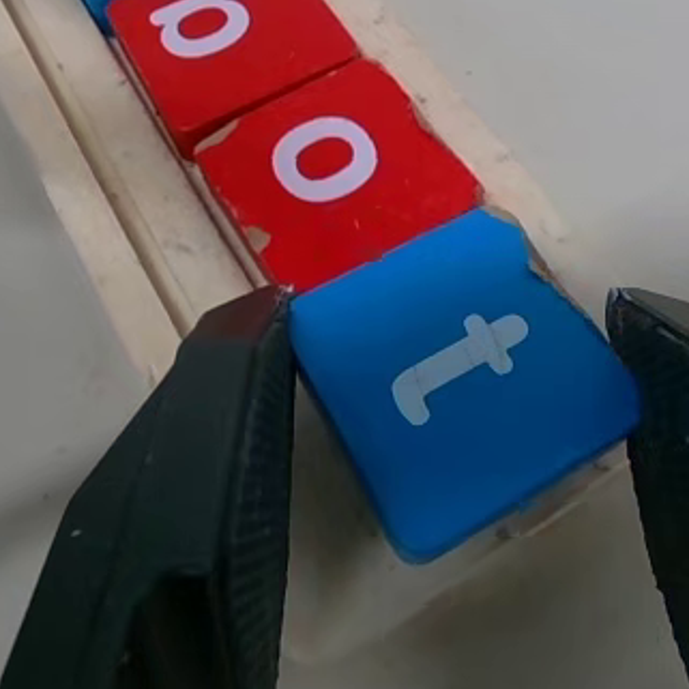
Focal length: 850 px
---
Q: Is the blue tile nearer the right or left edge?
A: Right
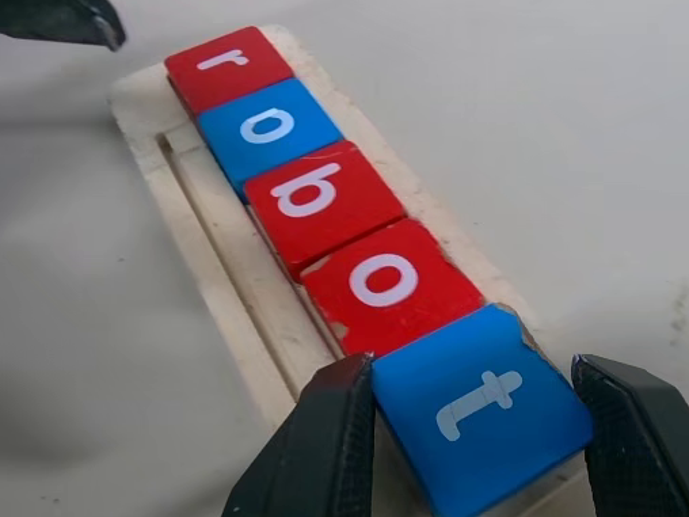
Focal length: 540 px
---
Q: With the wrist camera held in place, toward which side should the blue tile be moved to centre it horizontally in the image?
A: Left
